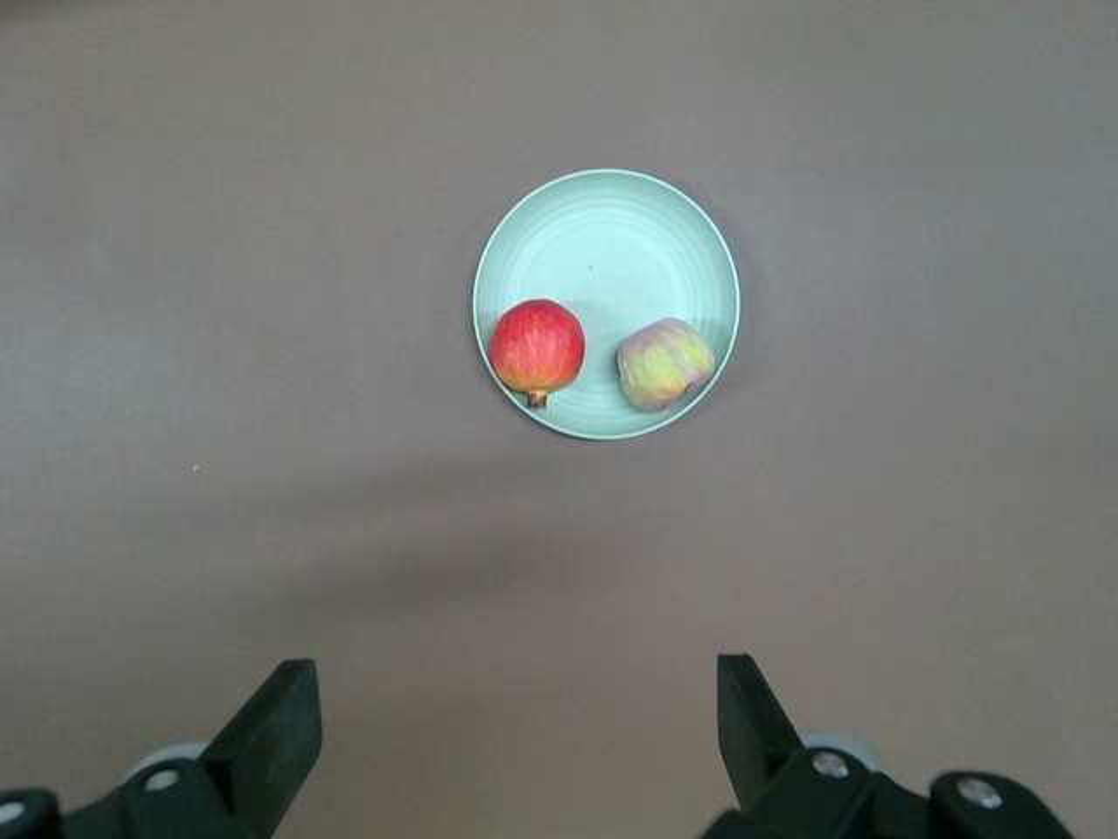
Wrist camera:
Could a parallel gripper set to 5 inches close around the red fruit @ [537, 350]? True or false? true
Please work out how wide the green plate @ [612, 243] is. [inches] 8.9 inches
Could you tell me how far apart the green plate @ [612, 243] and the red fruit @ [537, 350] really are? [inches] 5.3 inches
